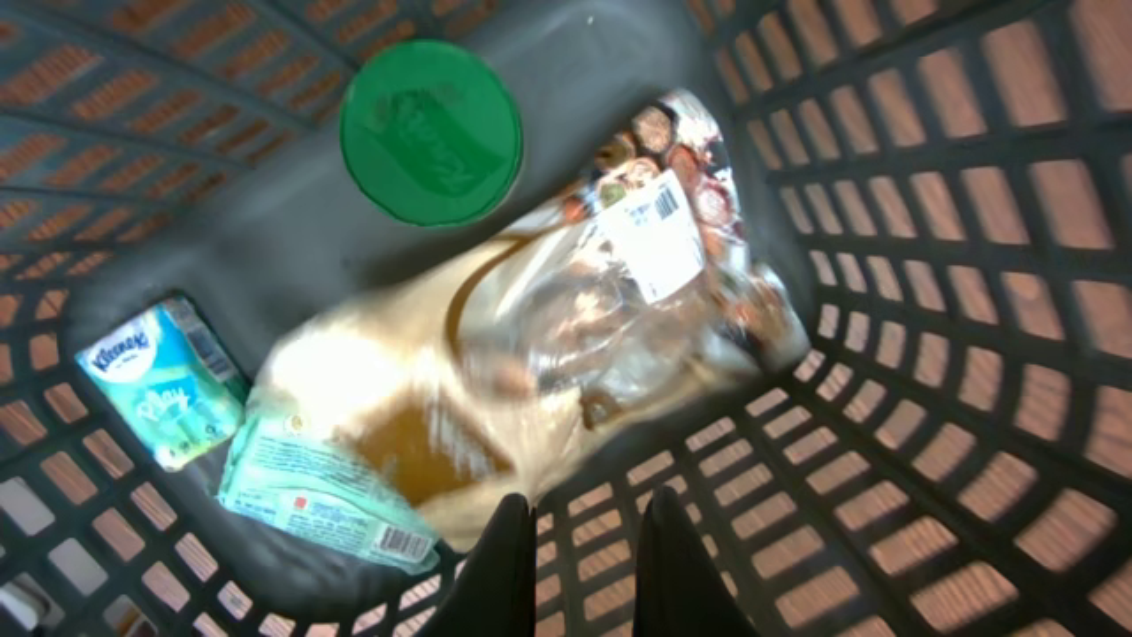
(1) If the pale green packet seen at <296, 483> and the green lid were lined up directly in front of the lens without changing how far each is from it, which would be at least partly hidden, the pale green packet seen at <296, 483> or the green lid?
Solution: The pale green packet.
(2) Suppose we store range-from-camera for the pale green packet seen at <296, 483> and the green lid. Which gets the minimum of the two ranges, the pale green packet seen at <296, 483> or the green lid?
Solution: The green lid.
